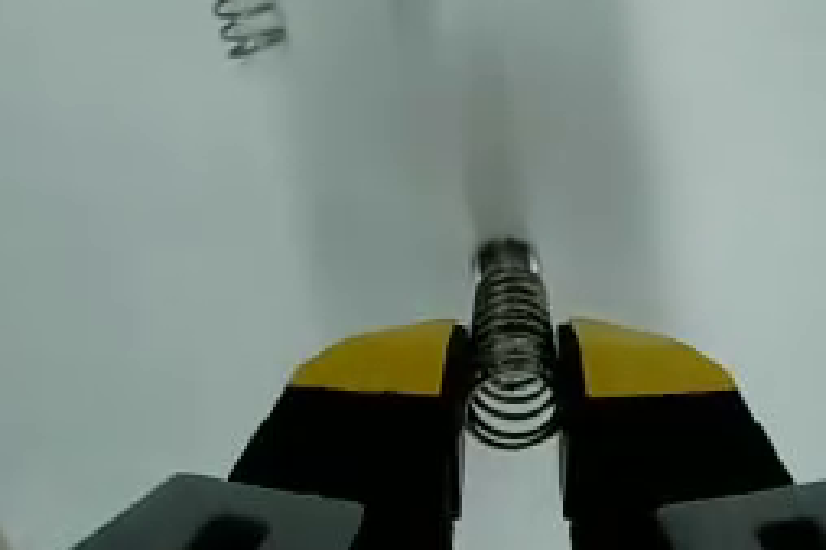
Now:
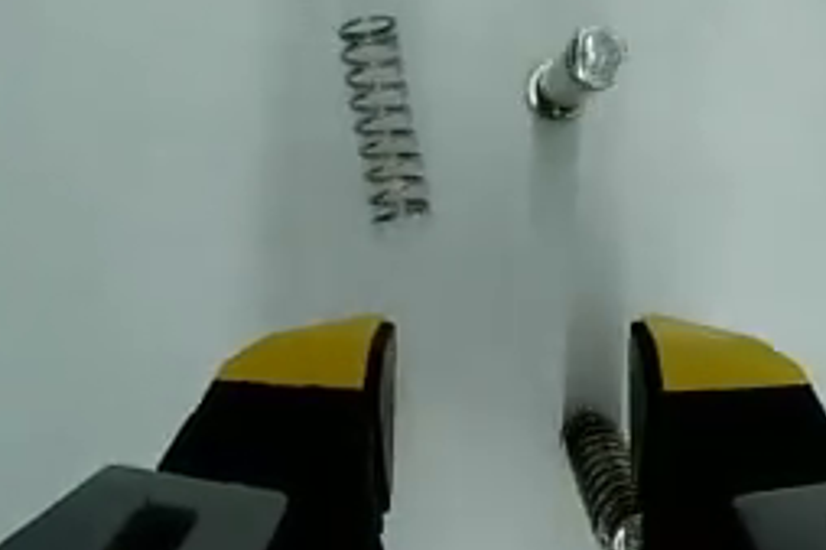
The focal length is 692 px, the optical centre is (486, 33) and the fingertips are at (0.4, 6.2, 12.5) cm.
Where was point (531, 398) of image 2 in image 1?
[431, 223]
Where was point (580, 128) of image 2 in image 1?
out of view
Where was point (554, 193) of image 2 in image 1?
out of view
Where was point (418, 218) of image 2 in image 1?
[277, 48]
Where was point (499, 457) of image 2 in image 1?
[403, 291]
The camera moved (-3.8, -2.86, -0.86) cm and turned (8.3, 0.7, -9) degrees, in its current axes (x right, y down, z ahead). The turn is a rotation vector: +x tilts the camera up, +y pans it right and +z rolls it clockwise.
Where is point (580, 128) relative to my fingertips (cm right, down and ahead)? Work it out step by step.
Match in image 1: out of view, so can't triangulate
Depth ≈ 17.9 cm
Right of the camera = (x - centre x) · depth / focal length = (580 - 486) · 17.9 / 692 = 2.4 cm
Down from the camera = (y - centre y) · depth / focal length = (128 - 33) · 17.9 / 692 = 2.5 cm
Offset = (right, down, depth) - fingertips = (2.4, 2.5, 17.9) - (0.4, 6.2, 12.5) = (2.0, -3.7, 5.4) cm
Would the fingertips close on that exact spot? no
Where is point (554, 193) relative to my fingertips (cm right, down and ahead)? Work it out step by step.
Match in image 1: out of view, so can't triangulate
Depth ≈ 17.6 cm
Right of the camera = (x - centre x) · depth / focal length = (554 - 486) · 17.6 / 692 = 1.7 cm
Down from the camera = (y - centre y) · depth / focal length = (193 - 33) · 17.6 / 692 = 4.1 cm
Offset = (right, down, depth) - fingertips = (1.7, 4.1, 17.6) - (0.4, 6.2, 12.5) = (1.3, -2.1, 5.1) cm
Would the fingertips close on that exact spot? no
